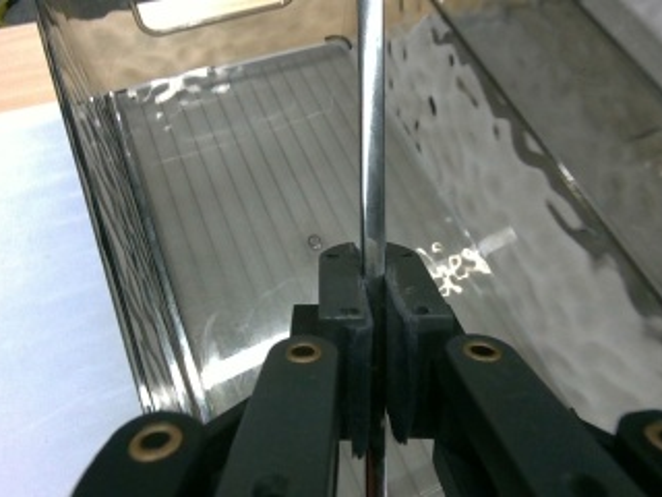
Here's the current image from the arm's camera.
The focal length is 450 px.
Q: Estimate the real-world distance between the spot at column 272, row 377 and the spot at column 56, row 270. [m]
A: About 0.182 m
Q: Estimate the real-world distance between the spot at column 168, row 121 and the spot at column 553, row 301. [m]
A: About 0.211 m
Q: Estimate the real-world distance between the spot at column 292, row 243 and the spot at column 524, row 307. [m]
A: About 0.111 m
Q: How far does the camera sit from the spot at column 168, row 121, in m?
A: About 0.245 m
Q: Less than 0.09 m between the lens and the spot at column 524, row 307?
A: No
